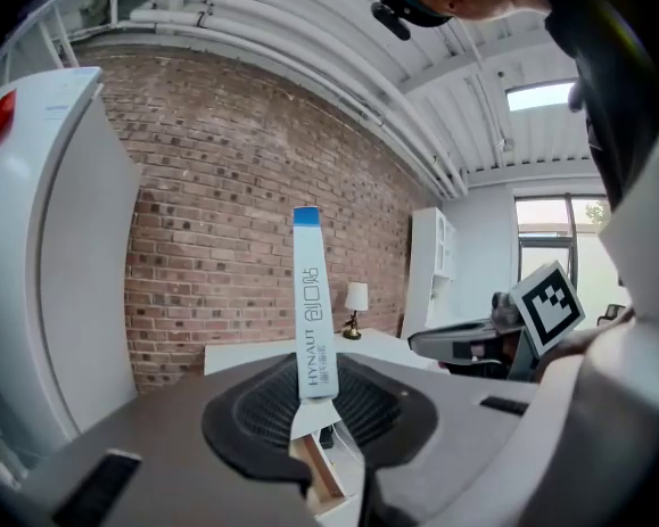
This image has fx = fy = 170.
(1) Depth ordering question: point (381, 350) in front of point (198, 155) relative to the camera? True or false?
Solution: false
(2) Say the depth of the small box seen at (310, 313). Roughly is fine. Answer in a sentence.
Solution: The small box seen at (310, 313) sits 10 centimeters from the camera.
